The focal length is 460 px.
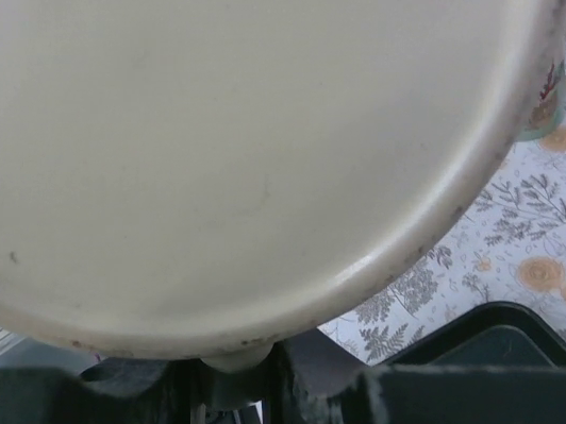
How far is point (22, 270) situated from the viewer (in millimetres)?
62

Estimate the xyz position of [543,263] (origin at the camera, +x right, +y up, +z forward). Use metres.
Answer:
(0.261, -0.052, 0.490)

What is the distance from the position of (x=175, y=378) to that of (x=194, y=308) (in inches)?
0.50

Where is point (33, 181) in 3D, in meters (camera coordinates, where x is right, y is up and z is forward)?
(-0.034, 0.004, 0.060)

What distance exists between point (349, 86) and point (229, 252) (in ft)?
0.089

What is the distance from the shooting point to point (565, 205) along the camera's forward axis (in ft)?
1.697

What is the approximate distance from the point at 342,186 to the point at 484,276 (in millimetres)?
493

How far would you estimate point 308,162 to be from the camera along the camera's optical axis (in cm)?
6.2

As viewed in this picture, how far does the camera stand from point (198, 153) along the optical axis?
6.0 cm

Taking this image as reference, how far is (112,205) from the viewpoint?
0.199 feet

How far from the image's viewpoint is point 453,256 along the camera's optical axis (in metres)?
0.538

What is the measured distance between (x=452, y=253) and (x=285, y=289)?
512 millimetres

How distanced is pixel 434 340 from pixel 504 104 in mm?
447

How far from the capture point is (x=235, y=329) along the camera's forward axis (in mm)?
65

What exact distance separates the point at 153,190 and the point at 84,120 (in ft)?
0.042

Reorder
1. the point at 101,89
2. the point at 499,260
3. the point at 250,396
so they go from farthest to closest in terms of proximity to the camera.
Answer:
the point at 499,260 → the point at 250,396 → the point at 101,89

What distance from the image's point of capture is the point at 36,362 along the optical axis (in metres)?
0.773

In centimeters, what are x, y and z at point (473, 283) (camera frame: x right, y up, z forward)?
(20.1, -7.6, 50.8)

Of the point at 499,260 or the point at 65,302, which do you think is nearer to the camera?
the point at 65,302

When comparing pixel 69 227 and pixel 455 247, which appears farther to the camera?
pixel 455 247

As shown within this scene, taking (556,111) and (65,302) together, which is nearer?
(65,302)

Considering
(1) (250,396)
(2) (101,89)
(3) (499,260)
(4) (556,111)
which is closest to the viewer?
(2) (101,89)

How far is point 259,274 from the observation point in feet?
0.213
